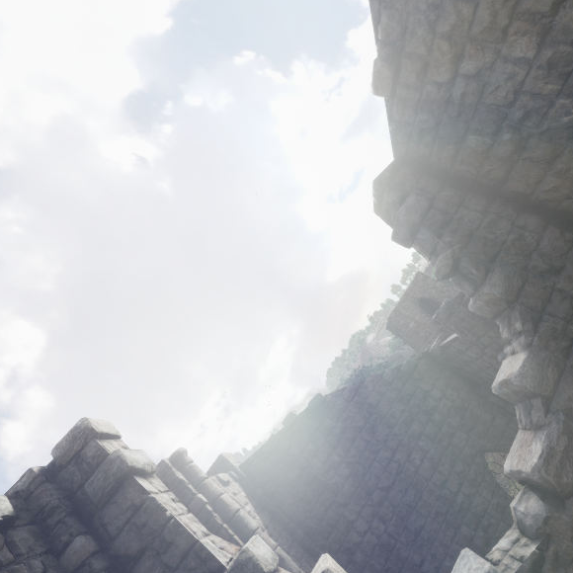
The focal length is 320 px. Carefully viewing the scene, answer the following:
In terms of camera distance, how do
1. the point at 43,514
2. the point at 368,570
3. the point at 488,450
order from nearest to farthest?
1. the point at 43,514
2. the point at 368,570
3. the point at 488,450

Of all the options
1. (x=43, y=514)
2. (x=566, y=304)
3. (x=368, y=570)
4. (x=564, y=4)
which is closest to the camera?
(x=564, y=4)

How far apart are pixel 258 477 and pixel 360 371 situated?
3449 centimetres

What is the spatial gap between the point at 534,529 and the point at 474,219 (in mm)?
4703

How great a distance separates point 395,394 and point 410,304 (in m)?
20.8

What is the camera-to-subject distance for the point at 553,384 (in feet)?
14.3

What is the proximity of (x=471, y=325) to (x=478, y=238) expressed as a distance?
4.56m

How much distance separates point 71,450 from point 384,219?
7236 mm

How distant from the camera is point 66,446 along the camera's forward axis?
5.11 metres

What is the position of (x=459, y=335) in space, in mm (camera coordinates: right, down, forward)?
(5578, 1582, 10114)

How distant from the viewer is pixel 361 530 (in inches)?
441

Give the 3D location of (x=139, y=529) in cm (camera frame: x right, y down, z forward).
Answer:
(-205, 340, 438)

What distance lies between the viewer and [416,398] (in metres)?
13.0

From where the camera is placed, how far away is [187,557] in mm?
4132

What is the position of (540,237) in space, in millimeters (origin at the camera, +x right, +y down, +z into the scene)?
(4458, -850, 5530)

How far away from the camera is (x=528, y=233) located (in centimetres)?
561

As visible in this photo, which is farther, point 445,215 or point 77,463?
point 445,215

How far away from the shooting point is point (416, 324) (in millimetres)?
31245

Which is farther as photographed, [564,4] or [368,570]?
[368,570]

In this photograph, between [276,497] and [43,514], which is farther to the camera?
[276,497]

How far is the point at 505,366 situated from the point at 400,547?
380 inches

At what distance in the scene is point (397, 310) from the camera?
32.2 metres

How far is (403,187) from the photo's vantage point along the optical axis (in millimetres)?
6523
